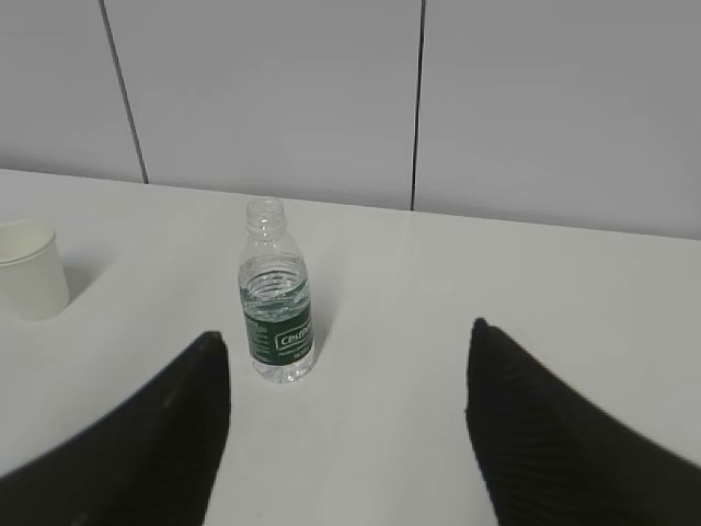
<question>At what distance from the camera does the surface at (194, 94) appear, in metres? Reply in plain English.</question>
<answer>From the lens, the surface at (194, 94) is about 0.729 metres away.</answer>
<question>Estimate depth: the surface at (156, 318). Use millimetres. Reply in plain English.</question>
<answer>The distance from the camera to the surface at (156, 318) is 568 millimetres.</answer>
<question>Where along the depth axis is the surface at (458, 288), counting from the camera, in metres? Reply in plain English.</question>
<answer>The surface at (458, 288) sits 0.600 metres from the camera.</answer>
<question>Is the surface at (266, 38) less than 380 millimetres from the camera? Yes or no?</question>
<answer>no</answer>
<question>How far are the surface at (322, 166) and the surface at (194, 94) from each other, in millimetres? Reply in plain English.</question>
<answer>A straight line from the surface at (322, 166) to the surface at (194, 94) would be 196 millimetres long.</answer>
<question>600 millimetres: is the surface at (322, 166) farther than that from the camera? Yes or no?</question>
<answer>yes</answer>
